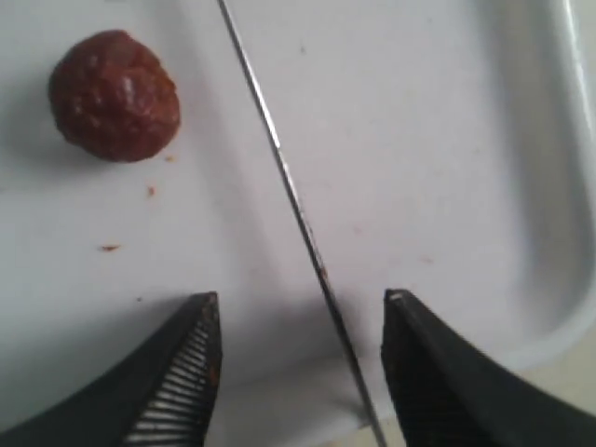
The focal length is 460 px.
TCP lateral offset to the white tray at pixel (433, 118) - right 0.034 m
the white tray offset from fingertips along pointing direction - 0.019 m
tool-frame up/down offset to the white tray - up 0.050 m
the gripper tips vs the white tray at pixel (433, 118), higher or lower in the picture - lower
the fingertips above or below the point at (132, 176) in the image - below
